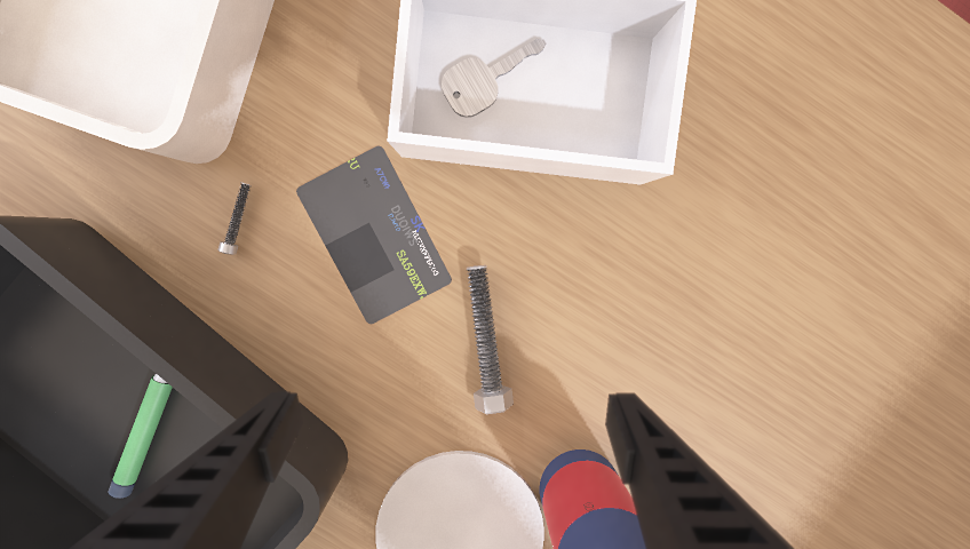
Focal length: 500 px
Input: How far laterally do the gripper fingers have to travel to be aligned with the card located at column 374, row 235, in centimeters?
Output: 5.6 centimeters to the left, more or less.
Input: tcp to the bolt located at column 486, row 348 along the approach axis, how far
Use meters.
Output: 0.133 meters or so.
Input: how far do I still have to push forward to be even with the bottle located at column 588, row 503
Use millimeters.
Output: The bottle located at column 588, row 503 is 71 millimeters ahead.
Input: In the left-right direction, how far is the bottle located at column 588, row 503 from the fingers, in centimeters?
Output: It comes to 5.5 centimeters to the right.
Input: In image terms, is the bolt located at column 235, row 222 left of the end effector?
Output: Yep.
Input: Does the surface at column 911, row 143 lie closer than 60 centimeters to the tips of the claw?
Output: Yep.
